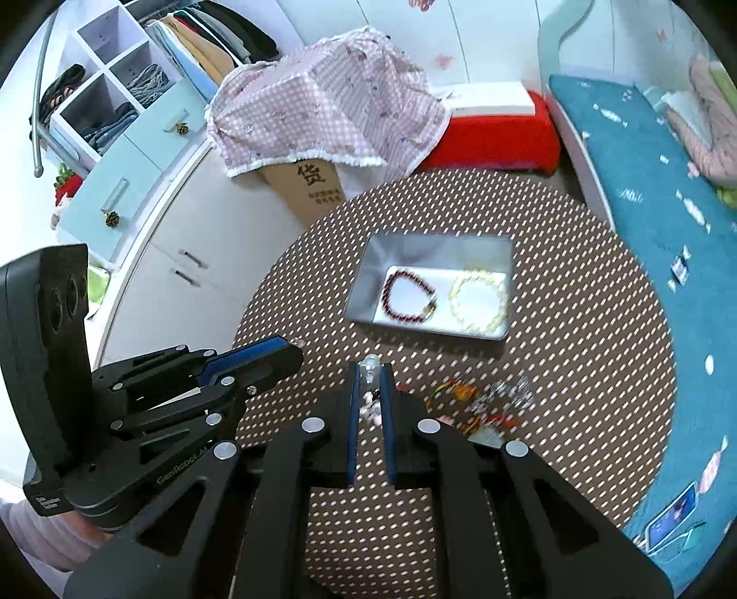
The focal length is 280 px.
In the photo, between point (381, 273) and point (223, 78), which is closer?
point (381, 273)

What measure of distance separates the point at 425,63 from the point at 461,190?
3.599 ft

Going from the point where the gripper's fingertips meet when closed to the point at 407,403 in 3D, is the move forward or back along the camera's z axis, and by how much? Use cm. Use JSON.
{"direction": "back", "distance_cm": 3.6}

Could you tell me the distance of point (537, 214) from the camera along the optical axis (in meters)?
0.273

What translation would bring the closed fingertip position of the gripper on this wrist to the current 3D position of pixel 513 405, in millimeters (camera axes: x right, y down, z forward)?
(123, 52, 79)

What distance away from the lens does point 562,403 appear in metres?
0.190

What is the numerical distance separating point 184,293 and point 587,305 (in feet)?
3.105

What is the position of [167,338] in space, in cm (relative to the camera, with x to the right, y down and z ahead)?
(-60.2, 11.4, 69.8)

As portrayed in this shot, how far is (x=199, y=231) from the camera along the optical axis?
0.779 meters

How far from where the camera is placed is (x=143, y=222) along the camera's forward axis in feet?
2.117

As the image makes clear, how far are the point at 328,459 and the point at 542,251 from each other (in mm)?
285

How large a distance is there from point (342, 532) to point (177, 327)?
2.554 ft

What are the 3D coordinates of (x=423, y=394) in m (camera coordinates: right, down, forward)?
(0.050, 0.084, 0.243)

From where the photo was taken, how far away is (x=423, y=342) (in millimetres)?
253

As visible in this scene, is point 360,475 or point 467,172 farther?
point 467,172

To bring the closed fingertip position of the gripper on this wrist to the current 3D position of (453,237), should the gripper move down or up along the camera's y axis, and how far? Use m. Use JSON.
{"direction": "up", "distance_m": 0.091}

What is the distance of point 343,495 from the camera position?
0.739 feet

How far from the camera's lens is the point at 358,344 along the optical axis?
0.289 metres

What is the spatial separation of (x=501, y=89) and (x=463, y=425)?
4.178 feet

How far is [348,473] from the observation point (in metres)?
0.065

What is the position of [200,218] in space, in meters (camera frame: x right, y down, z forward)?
(-0.538, -0.267, 0.777)

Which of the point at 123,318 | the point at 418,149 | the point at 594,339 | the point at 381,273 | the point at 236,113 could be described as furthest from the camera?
the point at 418,149

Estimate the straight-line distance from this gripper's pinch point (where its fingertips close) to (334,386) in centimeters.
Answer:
16.2

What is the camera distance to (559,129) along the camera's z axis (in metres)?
0.772

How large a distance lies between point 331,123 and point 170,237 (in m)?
0.572

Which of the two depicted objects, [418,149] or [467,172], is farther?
[418,149]

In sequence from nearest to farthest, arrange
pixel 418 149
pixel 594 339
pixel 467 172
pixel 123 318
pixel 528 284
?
1. pixel 594 339
2. pixel 528 284
3. pixel 467 172
4. pixel 123 318
5. pixel 418 149
